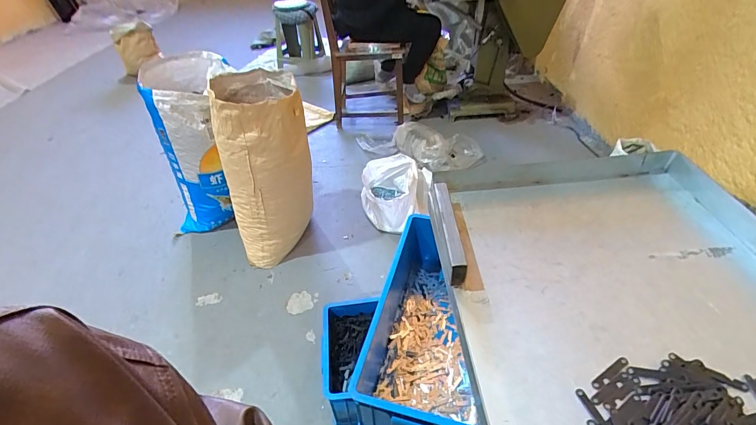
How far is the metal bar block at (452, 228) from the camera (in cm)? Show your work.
Endpoints: (439, 182), (461, 285)
Physical size ≈ 14.6 cm
Size in pixels = √((461 − 439)² + (285 − 182)²) = 105 px
Focal length ≈ 380 px
Depth = focal length × physical size ÷ size in pixels = 380 × 14.6 ÷ 105 = 52.8 cm
